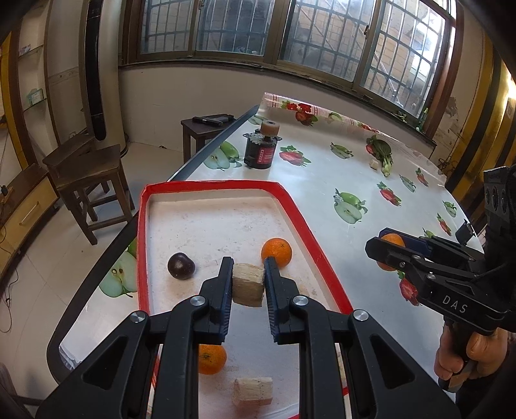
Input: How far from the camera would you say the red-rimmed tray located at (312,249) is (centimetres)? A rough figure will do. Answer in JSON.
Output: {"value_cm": 25}
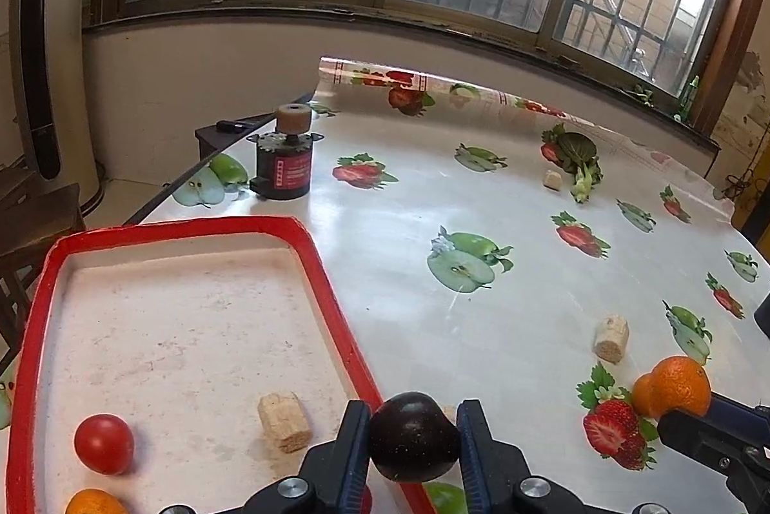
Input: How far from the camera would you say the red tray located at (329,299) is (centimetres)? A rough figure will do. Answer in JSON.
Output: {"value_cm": 26}
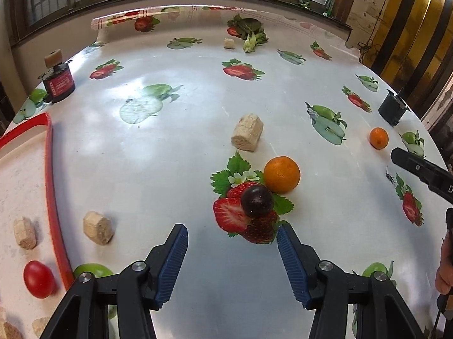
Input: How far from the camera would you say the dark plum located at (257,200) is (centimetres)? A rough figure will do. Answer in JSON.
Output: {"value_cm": 16}
